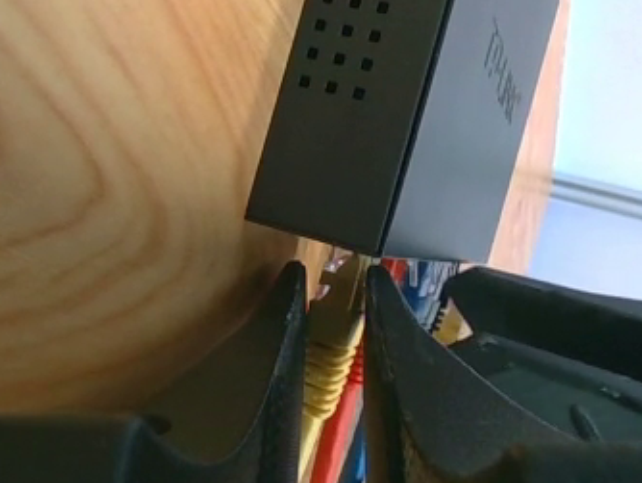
Q1. In the actual world, point [506, 152] is how far from point [377, 37]? A rough figure will do.
A1. 10 cm

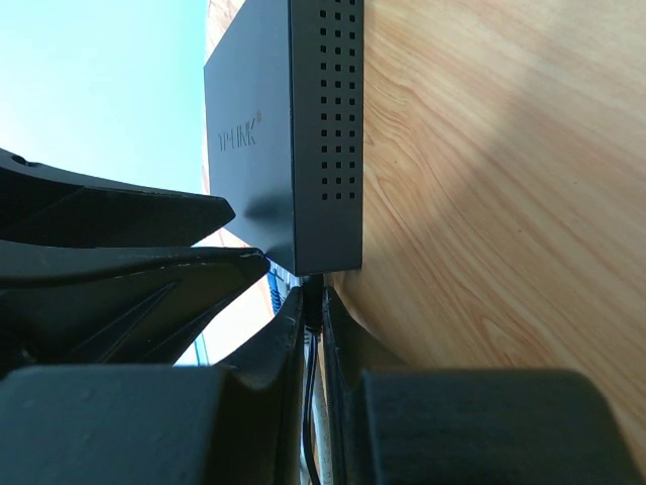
Q2. In the actual world, point [520, 94] is how far from point [625, 296]? A rough figure will do.
A2. 4 cm

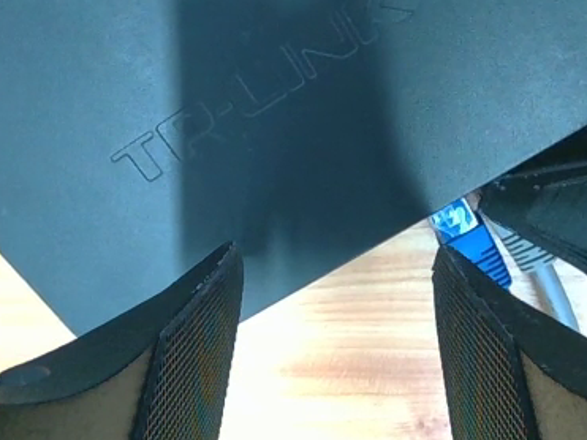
Q3. In the actual world, point [13, 60] is how far from point [321, 37]? A rough figure will do.
A3. 7 cm

